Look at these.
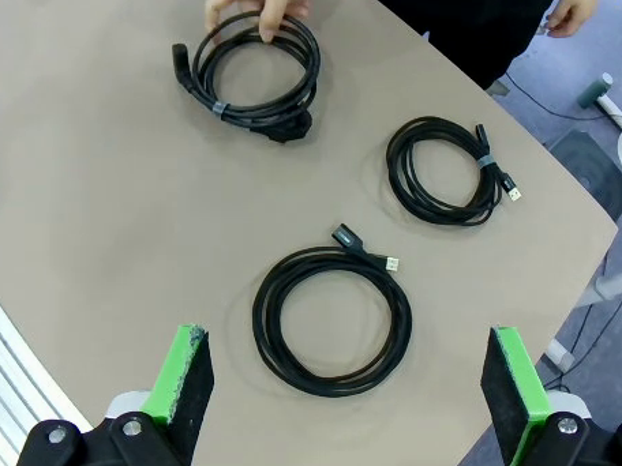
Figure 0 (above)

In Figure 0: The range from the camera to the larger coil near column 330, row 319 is 49.1 cm.
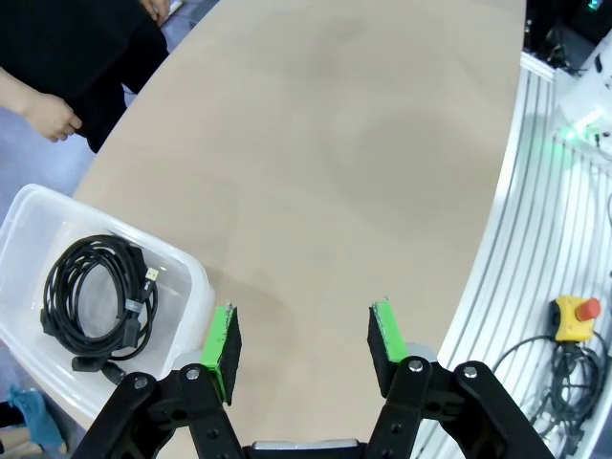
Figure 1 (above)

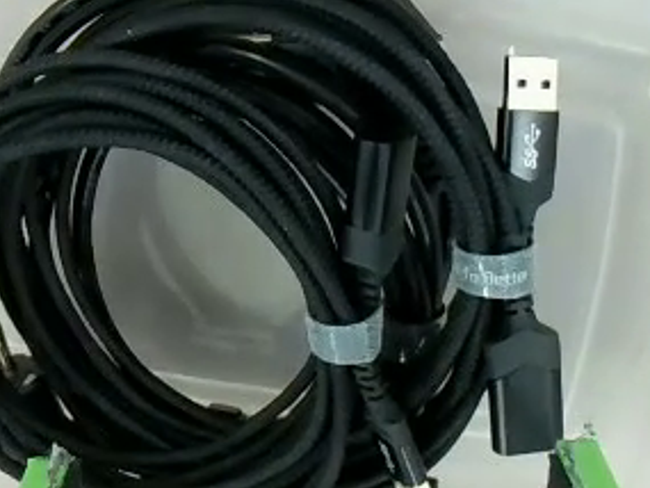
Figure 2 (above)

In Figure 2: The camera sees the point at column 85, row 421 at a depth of 24.5 cm.
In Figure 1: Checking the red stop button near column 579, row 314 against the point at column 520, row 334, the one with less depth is the red stop button near column 579, row 314.
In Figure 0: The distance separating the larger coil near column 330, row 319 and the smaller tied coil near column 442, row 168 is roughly 21.8 cm.
